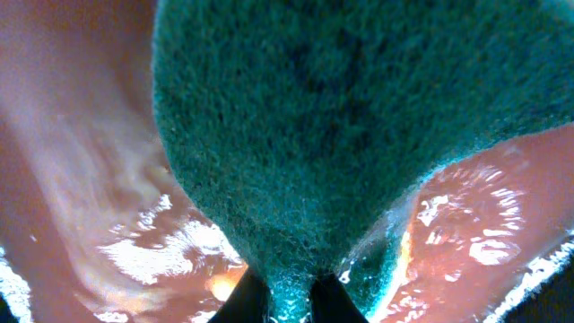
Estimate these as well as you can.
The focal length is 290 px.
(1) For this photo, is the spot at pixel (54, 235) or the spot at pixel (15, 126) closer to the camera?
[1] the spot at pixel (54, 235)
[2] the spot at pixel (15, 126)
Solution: 2
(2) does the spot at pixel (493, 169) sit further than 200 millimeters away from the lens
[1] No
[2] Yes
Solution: 1
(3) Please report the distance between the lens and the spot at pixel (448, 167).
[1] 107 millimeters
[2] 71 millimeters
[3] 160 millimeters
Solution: 2
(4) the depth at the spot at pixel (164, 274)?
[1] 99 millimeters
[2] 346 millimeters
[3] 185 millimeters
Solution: 1
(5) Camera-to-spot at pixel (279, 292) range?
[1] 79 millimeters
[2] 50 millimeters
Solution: 1
